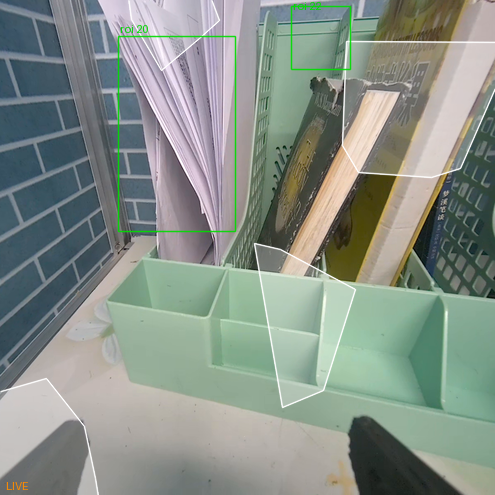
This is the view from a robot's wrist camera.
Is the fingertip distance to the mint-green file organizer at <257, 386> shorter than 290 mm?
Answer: Yes
